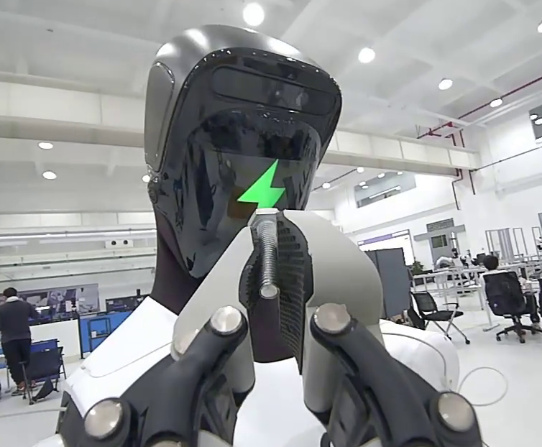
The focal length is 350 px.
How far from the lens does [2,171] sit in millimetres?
5597

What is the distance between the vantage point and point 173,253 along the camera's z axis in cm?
33.4

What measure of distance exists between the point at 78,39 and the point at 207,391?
5010mm

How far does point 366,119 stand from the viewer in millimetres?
6499

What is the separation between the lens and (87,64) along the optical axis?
173.23 inches

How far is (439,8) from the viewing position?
426.0 cm

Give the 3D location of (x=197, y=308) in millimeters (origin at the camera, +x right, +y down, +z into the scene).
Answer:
(-21, 23, 94)

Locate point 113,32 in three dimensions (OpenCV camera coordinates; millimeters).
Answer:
(-1830, -2175, 4062)

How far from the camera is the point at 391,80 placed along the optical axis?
18.007 feet

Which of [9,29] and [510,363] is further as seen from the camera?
[9,29]

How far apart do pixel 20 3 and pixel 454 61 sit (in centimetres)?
562.1

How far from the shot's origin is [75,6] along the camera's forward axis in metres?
3.73

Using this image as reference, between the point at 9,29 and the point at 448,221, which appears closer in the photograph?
the point at 9,29

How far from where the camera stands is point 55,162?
569.1 cm

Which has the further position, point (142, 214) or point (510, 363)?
point (142, 214)

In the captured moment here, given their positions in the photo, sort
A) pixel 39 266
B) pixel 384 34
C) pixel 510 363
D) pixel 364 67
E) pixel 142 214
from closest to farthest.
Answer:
1. pixel 510 363
2. pixel 384 34
3. pixel 364 67
4. pixel 39 266
5. pixel 142 214

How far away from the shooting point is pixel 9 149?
5.14 m

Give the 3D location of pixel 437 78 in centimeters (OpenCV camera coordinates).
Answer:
(271.8, -243.0, 557.2)

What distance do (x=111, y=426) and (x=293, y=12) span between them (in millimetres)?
4780

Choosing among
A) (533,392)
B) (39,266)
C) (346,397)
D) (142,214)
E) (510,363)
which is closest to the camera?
(346,397)

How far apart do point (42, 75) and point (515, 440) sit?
6009 millimetres

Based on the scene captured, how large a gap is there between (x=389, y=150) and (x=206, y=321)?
283.12 inches

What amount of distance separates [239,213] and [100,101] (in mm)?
5170
